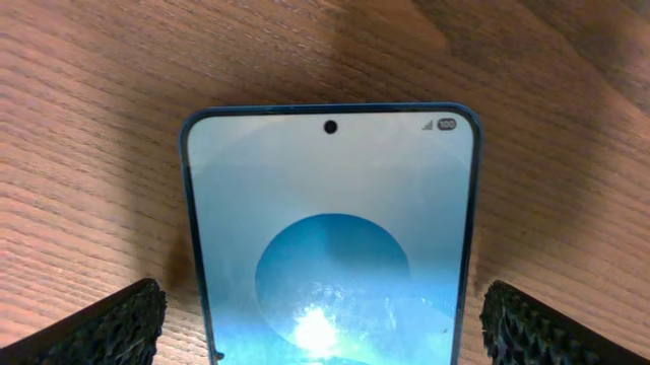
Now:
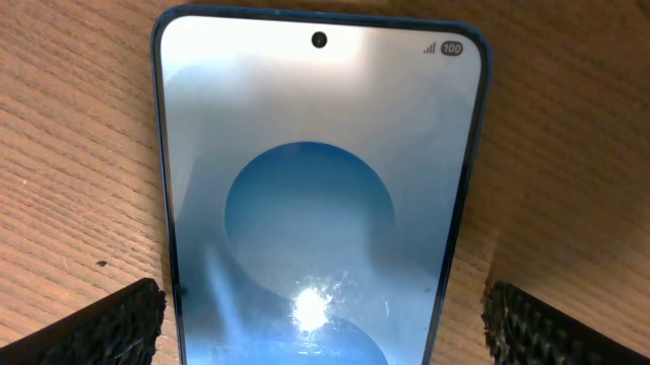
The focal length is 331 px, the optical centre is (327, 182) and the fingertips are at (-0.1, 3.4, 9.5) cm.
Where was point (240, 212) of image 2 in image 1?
[269, 279]
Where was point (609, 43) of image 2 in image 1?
[576, 99]
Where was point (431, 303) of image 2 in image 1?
[449, 342]
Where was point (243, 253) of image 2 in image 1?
[274, 316]
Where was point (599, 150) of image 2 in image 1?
[580, 188]
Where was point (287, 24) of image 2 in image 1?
[301, 117]
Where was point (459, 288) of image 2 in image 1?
[471, 321]
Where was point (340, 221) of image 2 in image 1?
[360, 276]
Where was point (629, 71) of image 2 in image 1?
[596, 121]
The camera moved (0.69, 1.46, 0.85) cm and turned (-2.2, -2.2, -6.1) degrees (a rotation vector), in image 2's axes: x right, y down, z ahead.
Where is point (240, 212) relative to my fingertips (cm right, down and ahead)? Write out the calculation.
Match in image 1: (269, 279)
Lens distortion: small
Without the rotation = (269, 279) rotated by (2.2, 2.2, 6.1) degrees = (273, 259)
Shift in y = 259 - 212 = 47 px
Pixels from centre = 259 - 182 = 77 px
Depth = (focal length · move down - pixels from centre · move ahead) / shift = (331 · 1.46 - 77 · 0.85) / 47 = (483.26 - 65.45) / 47 = 417.81 / 47 = 8.9 cm
Right of the camera = (x - centre x) · depth / focal length = (240 - 327) · 8.9 / 331 = -2.3 cm
Down from the camera = (y - centre y) · depth / focal length = (212 - 182) · 8.9 / 331 = 0.8 cm
From the fingertips = (right, down, depth) - fingertips = (-2.3, 0.8, 8.9) - (-0.1, 3.4, 9.5) = (-2.2, -2.6, -0.6) cm
Would the fingertips close on that exact spot? no
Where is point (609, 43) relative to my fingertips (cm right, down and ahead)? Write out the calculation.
Match in image 1: (576, 99)
Lens distortion: small
Without the rotation = (576, 99) rotated by (2.2, 2.2, 6.1) degrees = (607, 111)
Shift in y = 111 - 43 = 68 px
Pixels from centre = 111 - 182 = -71 px
Depth = (focal length · move down - pixels from centre · move ahead) / shift = (331 · 1.46 - (-71) · 0.85) / 68 = (483.26 - (-60.35)) / 68 = 543.61 / 68 = 8.0 cm
Right of the camera = (x - centre x) · depth / focal length = (609 - 327) · 8.0 / 331 = 6.8 cm
Down from the camera = (y - centre y) · depth / focal length = (43 - 182) · 8.0 / 331 = -3.4 cm
From the fingertips = (right, down, depth) - fingertips = (6.8, -3.4, 8.0) - (-0.1, 3.4, 9.5) = (6.9, -6.8, -1.5) cm
Would the fingertips close on that exact spot? no
